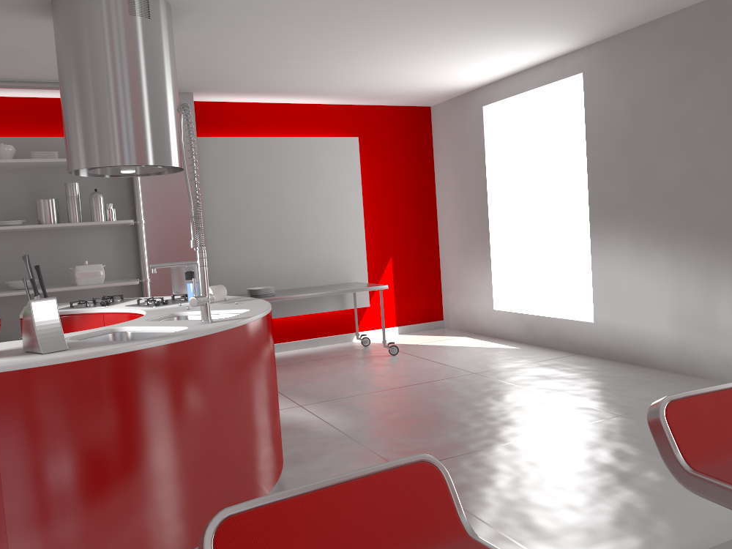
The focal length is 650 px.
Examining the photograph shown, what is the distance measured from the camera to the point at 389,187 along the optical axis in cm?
735

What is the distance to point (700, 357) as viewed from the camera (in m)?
4.64

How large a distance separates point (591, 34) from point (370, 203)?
3.00m

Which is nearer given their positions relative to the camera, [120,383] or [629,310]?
[120,383]

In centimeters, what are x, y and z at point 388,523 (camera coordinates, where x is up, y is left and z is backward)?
(-36, -3, -95)

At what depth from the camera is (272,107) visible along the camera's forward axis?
6.74 meters

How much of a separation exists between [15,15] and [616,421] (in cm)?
423

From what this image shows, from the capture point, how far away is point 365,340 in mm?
6817

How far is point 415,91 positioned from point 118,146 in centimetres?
387

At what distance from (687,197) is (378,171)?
3.48m

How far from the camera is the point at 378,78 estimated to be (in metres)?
5.98

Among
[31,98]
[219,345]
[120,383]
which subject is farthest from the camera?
[31,98]

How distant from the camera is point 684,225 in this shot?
466 cm

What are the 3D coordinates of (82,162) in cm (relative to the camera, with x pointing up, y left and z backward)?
(60, 154, -351)

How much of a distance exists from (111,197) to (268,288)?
1.61 metres

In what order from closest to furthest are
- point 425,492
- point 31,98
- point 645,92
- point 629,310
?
point 425,492
point 645,92
point 629,310
point 31,98

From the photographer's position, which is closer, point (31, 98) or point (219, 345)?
point (219, 345)

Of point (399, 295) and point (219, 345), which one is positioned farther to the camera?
point (399, 295)

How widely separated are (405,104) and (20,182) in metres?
4.01

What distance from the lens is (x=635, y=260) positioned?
5.08 m

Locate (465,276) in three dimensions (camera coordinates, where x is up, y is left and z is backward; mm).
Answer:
(-20, -1110, -7216)

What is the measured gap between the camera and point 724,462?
1.20m

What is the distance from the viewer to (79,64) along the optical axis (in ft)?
11.3
